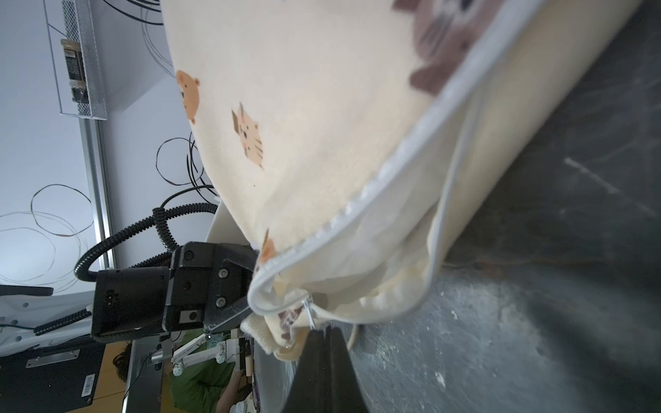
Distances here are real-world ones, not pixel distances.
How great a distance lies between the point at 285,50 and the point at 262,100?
28mm

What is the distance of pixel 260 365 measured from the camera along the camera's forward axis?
0.676m

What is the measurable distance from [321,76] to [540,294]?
0.101 metres

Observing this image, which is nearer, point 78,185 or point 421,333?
point 421,333

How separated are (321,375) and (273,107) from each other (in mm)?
94

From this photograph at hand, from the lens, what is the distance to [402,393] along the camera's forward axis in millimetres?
149

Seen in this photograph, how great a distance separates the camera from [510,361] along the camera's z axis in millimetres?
92

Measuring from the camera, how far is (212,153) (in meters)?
0.166

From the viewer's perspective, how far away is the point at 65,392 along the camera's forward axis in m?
0.653

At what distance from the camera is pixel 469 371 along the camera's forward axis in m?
0.108

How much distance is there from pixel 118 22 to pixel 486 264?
2.706 feet

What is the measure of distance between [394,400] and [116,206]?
0.750 m

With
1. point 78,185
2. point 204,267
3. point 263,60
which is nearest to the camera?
point 263,60

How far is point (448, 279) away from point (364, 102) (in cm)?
9.4

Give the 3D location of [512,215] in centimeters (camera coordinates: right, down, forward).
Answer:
(6.9, 0.3, 9.0)

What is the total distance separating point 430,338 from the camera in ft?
0.420

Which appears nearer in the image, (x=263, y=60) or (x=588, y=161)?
(x=588, y=161)

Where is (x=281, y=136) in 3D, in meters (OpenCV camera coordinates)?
(-0.021, -0.028, 0.101)

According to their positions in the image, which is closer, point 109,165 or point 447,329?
point 447,329

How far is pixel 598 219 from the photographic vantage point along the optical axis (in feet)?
0.228

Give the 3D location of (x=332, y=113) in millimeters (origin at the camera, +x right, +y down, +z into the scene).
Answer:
(1, -26, 71)

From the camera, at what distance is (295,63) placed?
0.082 m

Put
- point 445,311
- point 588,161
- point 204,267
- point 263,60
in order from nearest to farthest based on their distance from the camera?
point 588,161, point 263,60, point 445,311, point 204,267
